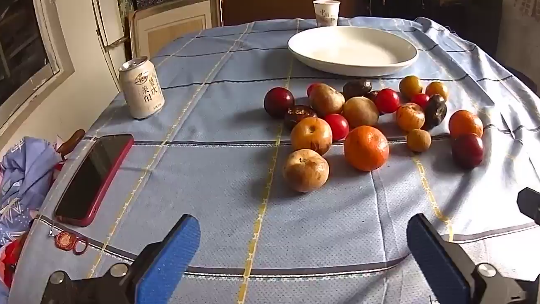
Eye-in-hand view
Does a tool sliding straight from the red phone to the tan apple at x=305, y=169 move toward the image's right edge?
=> Yes.
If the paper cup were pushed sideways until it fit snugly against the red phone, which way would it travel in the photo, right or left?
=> Left.
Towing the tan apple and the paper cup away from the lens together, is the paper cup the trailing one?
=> No.
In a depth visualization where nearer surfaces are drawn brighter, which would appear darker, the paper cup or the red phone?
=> The paper cup.
